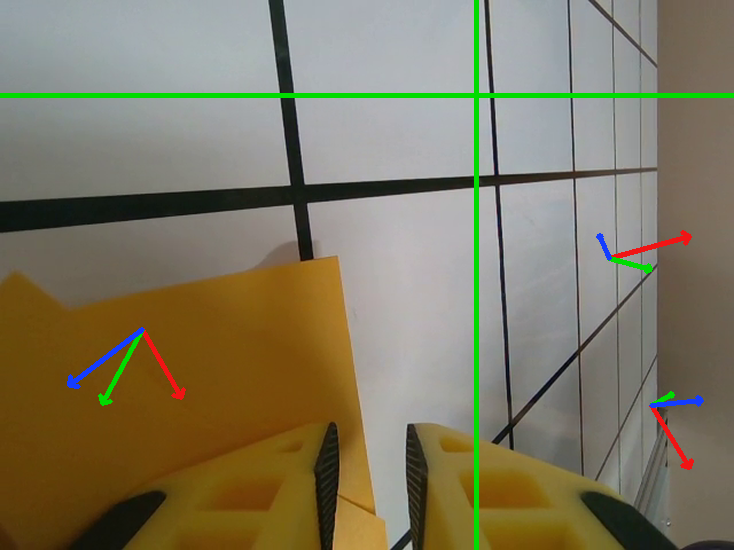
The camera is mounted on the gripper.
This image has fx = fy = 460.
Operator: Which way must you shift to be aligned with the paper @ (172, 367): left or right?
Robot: left
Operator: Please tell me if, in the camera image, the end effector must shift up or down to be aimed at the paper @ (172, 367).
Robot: up
